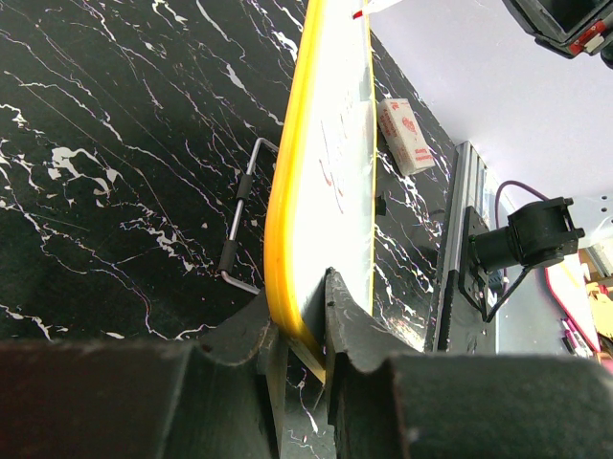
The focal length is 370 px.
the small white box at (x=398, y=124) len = 119 mm
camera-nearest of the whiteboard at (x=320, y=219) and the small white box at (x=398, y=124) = the whiteboard
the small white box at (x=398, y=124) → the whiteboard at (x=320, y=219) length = 455 mm
